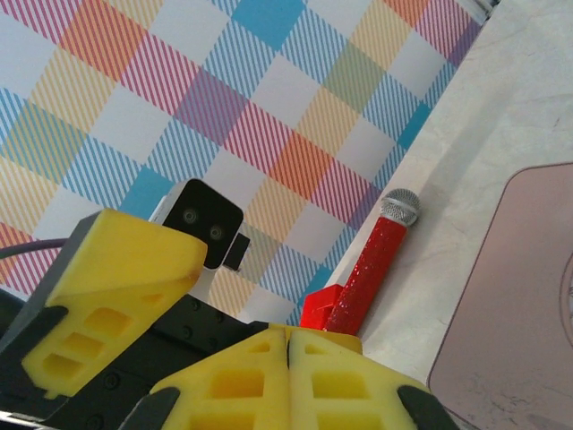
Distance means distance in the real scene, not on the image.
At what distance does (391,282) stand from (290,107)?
0.321 m

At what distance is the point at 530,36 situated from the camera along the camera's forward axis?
447 millimetres

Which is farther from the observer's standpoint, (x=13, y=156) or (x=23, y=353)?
(x=13, y=156)

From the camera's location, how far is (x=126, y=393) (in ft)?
0.457

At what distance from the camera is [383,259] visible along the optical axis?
442mm

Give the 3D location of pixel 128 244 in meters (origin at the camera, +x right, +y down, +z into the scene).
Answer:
(-0.043, 0.008, 0.098)

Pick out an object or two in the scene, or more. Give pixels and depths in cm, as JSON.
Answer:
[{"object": "red-and-silver toy microphone", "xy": [372, 270], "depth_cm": 44.1}]

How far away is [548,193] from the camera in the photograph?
0.226 metres

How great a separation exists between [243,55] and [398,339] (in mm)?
459

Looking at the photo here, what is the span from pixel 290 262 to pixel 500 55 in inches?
17.44

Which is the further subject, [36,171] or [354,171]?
[354,171]

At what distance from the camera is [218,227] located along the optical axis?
0.204 meters

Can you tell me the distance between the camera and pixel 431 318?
36.2cm

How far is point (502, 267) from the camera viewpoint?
227 mm

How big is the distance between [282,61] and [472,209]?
1.193 feet

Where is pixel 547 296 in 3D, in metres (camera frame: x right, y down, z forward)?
(0.149, 0.045, 0.196)

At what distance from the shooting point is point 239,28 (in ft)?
1.760

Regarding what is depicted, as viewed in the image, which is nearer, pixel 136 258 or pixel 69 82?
pixel 136 258
